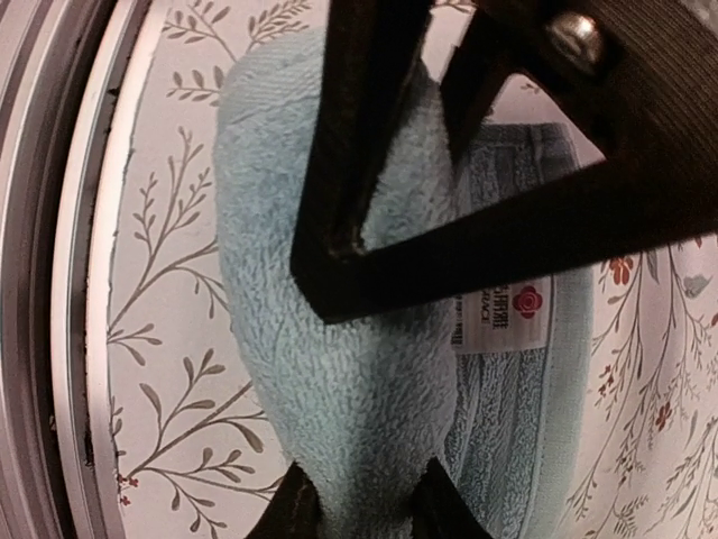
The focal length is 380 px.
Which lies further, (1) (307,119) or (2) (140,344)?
(2) (140,344)

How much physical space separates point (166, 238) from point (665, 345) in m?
0.208

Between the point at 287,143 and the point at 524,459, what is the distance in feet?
0.384

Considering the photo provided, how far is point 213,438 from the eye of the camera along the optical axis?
0.107 metres

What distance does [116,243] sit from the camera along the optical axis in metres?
0.101

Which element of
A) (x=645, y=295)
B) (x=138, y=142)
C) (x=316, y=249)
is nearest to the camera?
(x=316, y=249)

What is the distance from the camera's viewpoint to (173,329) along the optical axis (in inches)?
4.12

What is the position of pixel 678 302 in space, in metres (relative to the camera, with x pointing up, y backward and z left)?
(-0.017, -0.138, -0.151)

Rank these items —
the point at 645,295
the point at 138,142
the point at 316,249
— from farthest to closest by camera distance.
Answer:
the point at 645,295 → the point at 138,142 → the point at 316,249

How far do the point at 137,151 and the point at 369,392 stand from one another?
3.87 inches

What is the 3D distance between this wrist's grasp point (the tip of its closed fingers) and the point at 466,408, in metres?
0.034

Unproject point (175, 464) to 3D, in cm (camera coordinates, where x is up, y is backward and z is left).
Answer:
(-6.5, -10.5, 6.1)

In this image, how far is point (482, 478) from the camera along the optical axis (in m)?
0.106

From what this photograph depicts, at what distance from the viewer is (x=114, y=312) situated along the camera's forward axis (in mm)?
101

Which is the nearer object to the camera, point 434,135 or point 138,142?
point 434,135

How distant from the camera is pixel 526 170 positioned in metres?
0.114

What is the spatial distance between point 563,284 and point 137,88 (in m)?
0.153

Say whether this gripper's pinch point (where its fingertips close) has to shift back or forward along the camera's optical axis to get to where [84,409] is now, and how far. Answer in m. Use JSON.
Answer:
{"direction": "forward", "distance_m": 0.025}

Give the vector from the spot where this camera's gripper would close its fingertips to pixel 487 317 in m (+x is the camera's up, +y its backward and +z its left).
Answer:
(0.038, -0.013, -0.035)

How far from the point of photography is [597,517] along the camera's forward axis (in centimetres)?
13.4

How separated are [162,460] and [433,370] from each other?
3.81 inches

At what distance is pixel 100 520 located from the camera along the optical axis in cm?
11.6

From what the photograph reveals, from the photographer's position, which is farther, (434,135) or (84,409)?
(84,409)

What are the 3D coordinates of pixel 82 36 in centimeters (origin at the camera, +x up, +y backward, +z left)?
(9.6, -11.0, 11.6)

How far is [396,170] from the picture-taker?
0.062 metres

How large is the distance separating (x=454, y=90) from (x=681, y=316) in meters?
0.157

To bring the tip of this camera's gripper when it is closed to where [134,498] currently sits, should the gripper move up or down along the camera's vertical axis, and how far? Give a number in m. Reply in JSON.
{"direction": "down", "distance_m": 0.030}
